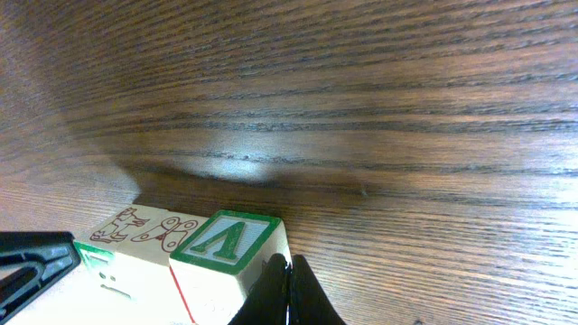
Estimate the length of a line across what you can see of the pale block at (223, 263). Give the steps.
True span ≈ 4.1 cm
Edges: (185, 302), (271, 216)
Span in pixels = √((271 - 185)² + (302 - 216)²) = 122 px
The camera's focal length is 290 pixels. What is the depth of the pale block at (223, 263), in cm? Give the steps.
Distance from the camera = focal length × true span / span in pixels = 290 × 4.1 / 122 = 9.7 cm
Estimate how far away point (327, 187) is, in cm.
9.2
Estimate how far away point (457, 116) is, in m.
0.068
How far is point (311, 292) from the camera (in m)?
0.067
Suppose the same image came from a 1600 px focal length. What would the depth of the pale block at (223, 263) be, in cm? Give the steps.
Distance from the camera = focal length × true span / span in pixels = 1600 × 4.1 / 122 = 53.8 cm
